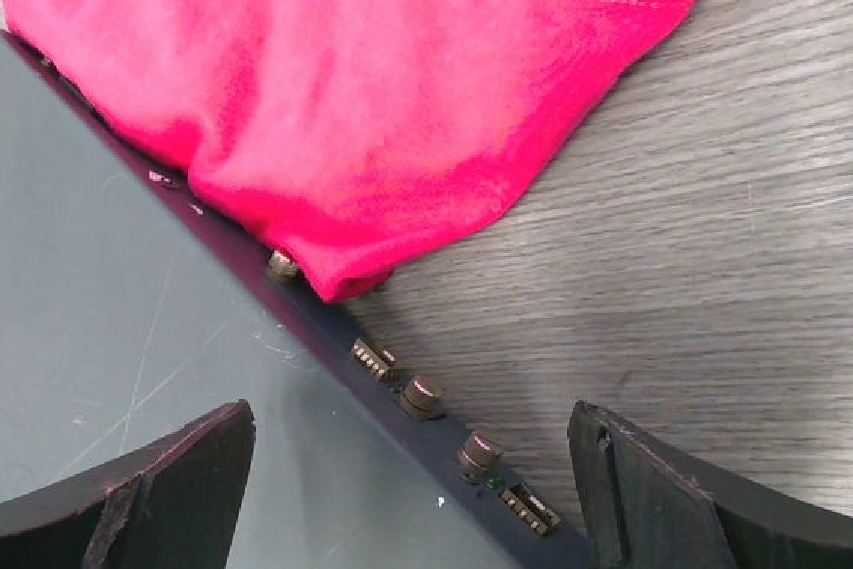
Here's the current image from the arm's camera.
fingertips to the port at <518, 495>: 3.9 cm.
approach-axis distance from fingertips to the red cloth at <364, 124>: 8.9 cm.
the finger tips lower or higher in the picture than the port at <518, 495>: Higher.
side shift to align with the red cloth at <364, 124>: Left by 1.5 cm.
